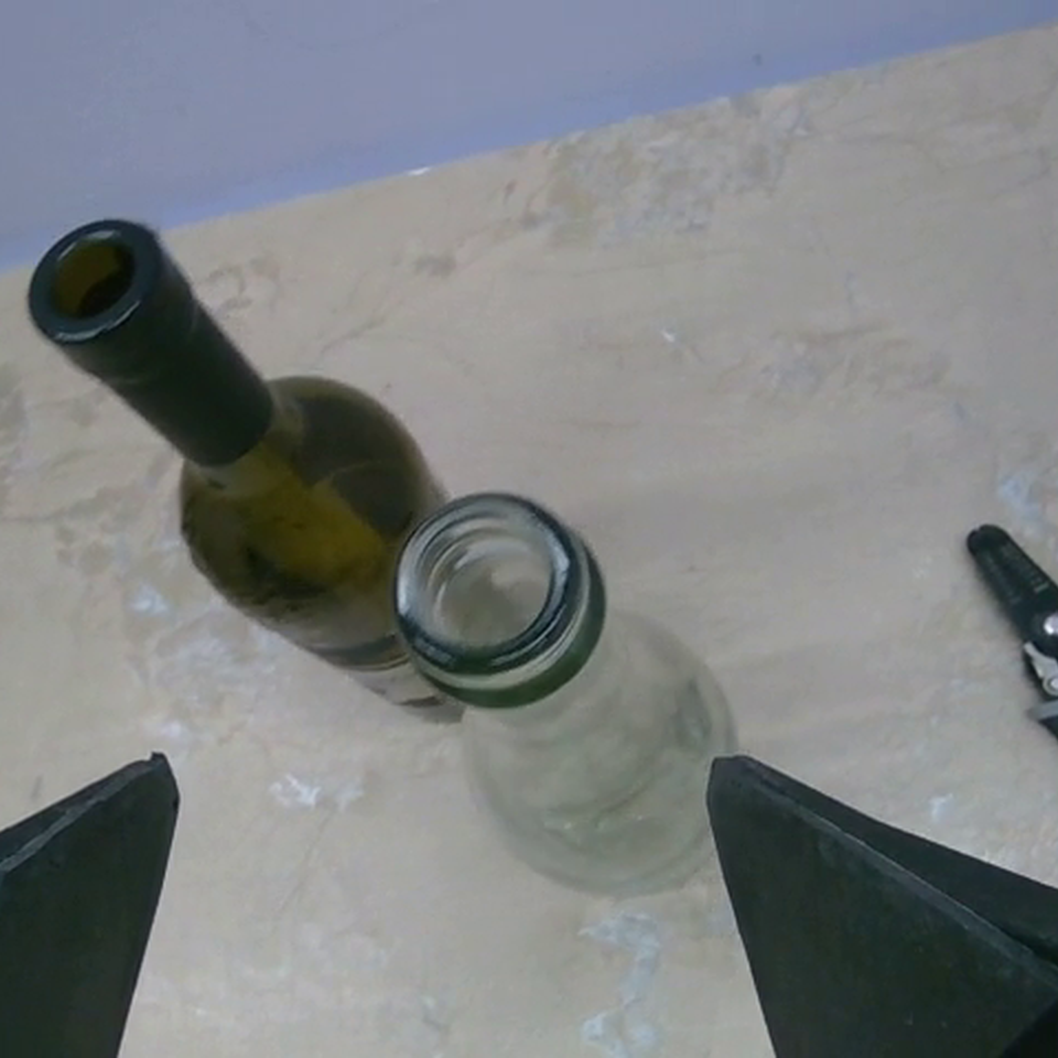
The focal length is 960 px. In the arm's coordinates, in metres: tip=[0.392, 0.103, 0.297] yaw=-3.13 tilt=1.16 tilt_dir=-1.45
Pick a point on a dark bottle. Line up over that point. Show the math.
Dark bottle: pixel (254, 474)
Spot straight below the gripper: (572, 862)
Error right in the image ≈ -0.061 m
Error up in the image ≈ 0.086 m
Image right, in the arm's axes = (cos(yaw), sin(yaw)) = (cos(-3.13), sin(-3.13)) = (-1.000, -0.012)
Image up, in the arm's axes = (-sin(yaw), cos(yaw)) = (0.012, -1.000)
Move = error right · image right + error up · image up = -0.061 · (-1.000, -0.012) + 0.086 · (0.012, -1.000) = (0.062, -0.085) m
Goal = tip + move = (0.392, 0.103) + (0.062, -0.085) = (0.454, 0.018) m
Distance to move = √(0.062² + (-0.085)²) = 0.105 m
Lined up before the move (within 0.02 m)? 0.105 ≥ 0.02, so no
